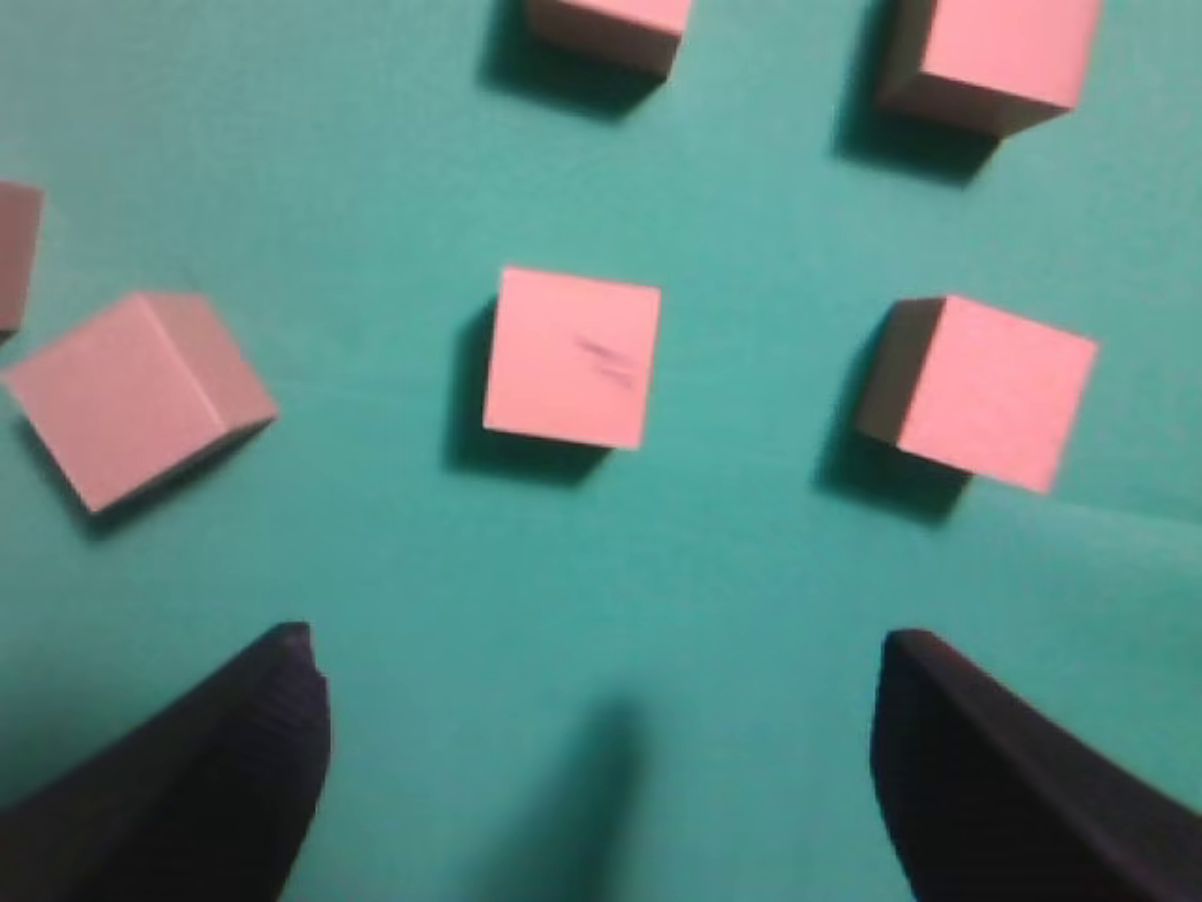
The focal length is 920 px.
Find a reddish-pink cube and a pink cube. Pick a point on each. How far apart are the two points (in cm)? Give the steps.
Reddish-pink cube: pixel (631, 32), depth ≈ 17.5 cm
Pink cube: pixel (147, 386), depth ≈ 16.8 cm
Gap across the image ≈ 11.1 cm
Depth gap = 17.5 - 16.8 = 0.7 cm
Straight-line distance = √(gap across the image² + depth gap²) = √(11.1² + 0.7²) = 11.1 cm
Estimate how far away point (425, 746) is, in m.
0.209
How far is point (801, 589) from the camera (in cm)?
20.7
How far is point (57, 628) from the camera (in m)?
0.201
